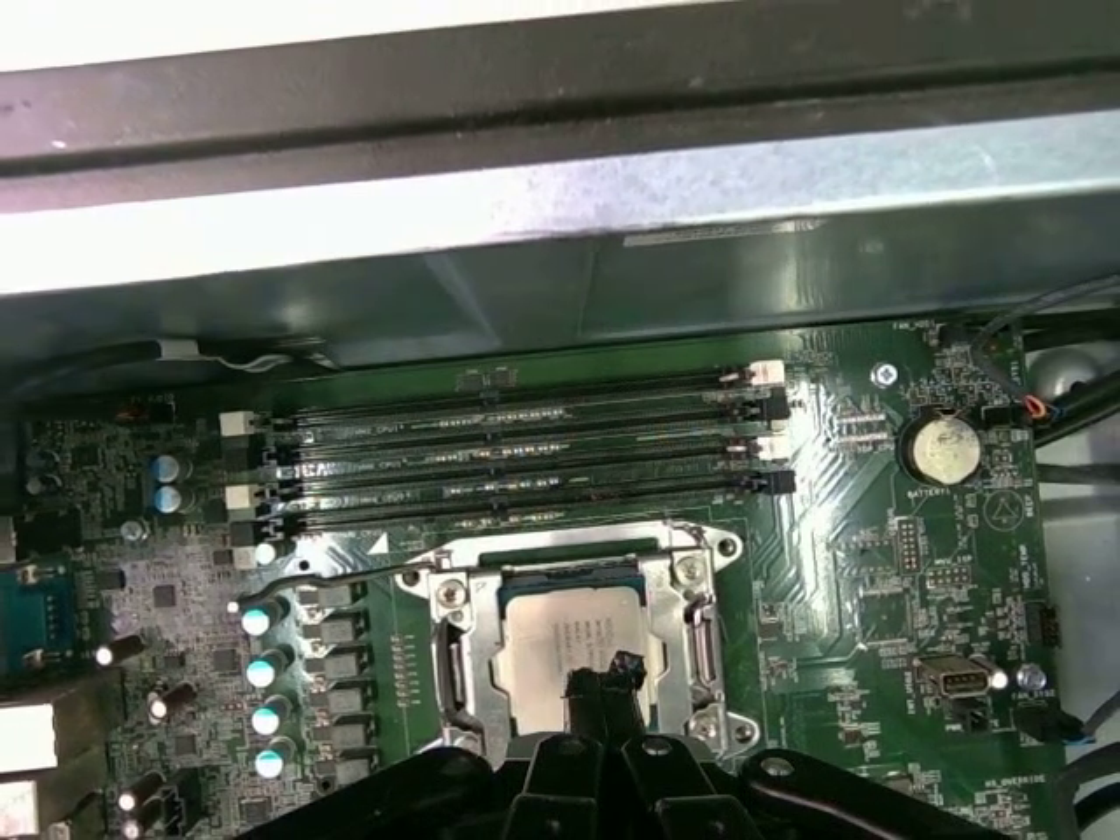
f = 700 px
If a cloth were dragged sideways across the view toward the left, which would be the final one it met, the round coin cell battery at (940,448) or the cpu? The cpu.
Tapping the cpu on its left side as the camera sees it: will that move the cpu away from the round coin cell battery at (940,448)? No.
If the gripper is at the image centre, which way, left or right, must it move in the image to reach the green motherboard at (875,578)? Right.
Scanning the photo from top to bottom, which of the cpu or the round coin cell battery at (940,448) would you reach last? The cpu.
